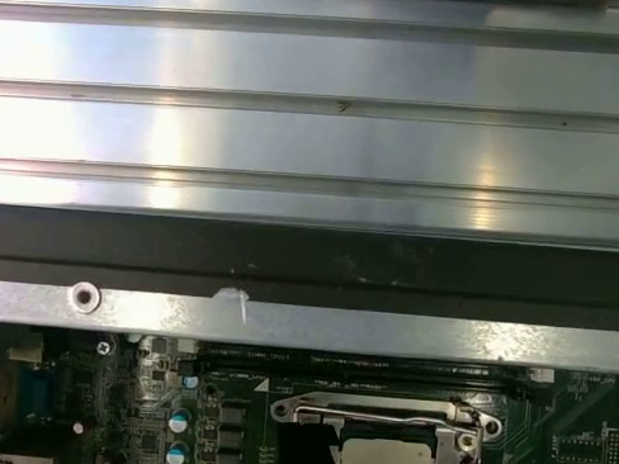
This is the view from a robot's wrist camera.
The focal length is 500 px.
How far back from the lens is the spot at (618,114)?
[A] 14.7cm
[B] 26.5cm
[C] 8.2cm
B
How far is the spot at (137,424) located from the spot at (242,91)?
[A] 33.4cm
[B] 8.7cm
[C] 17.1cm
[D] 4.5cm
C
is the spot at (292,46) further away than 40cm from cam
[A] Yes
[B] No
B
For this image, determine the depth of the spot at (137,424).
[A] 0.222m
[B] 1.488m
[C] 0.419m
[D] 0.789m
A
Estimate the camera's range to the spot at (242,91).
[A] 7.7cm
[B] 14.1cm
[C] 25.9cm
C
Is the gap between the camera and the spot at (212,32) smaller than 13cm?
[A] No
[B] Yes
A
